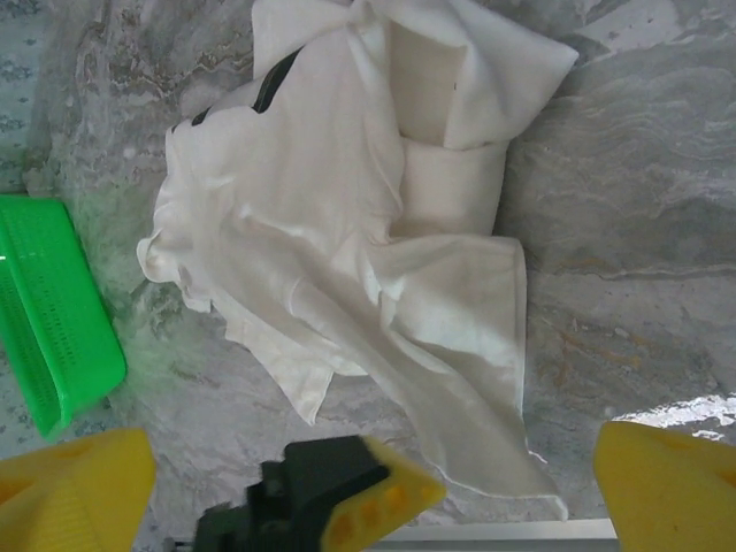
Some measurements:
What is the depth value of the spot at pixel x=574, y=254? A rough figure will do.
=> Depth: 211 mm.
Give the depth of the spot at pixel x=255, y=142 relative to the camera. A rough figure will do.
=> Looks like 294 mm.
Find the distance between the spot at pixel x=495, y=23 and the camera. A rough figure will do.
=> Looks like 194 mm.
